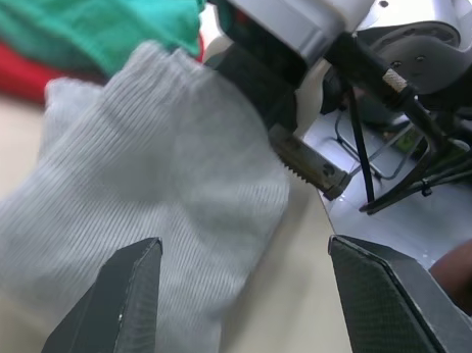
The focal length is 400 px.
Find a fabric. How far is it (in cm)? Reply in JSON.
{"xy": [162, 155], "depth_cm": 14.0}
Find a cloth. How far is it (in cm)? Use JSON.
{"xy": [76, 20], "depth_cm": 22.5}
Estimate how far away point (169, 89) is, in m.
0.14
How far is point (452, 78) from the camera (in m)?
0.23
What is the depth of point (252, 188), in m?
0.15
